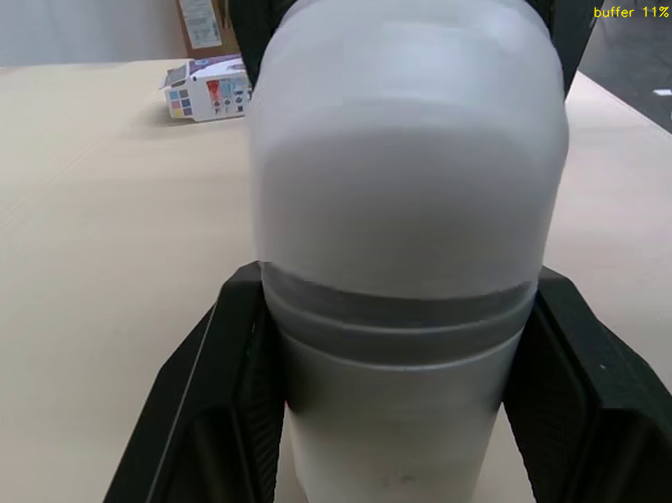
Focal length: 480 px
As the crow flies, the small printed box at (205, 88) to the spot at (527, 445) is 359 mm.
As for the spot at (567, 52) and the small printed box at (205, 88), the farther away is the small printed box at (205, 88).
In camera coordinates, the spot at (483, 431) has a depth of 82 mm.
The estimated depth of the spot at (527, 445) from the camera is 74 mm.
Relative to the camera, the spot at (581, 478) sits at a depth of 63 mm.
